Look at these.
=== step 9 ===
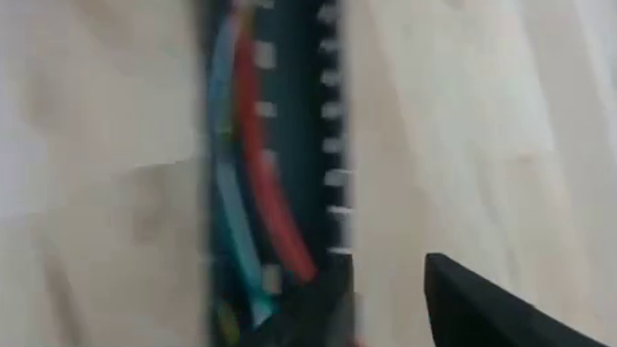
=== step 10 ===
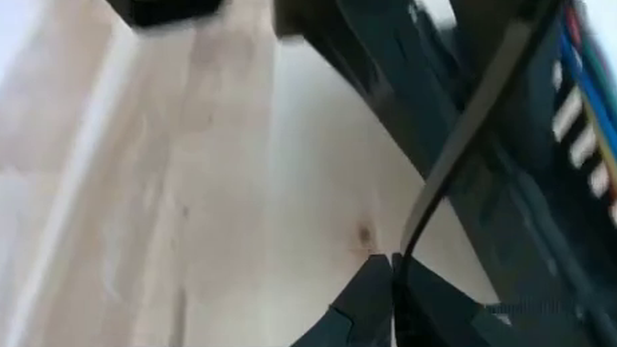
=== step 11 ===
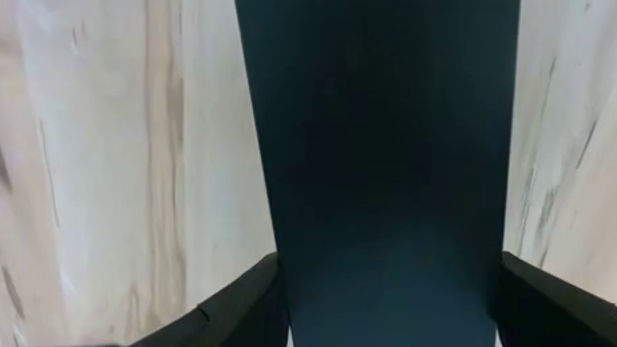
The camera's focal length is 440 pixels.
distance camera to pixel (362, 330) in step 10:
6.3 centimeters
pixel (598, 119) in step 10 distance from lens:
11.6 centimeters
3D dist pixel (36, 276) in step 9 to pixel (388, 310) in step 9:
14.4 centimeters
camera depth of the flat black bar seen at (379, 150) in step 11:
8.1 centimeters
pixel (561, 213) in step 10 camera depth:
12.1 centimeters
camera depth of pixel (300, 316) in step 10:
15.4 centimeters
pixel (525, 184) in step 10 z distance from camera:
12.7 centimeters
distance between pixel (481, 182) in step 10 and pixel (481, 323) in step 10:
8.6 centimeters
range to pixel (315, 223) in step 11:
8.8 centimeters
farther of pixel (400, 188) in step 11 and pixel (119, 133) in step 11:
Pixel (119, 133) in step 11
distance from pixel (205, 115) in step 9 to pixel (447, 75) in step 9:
12.2 centimeters
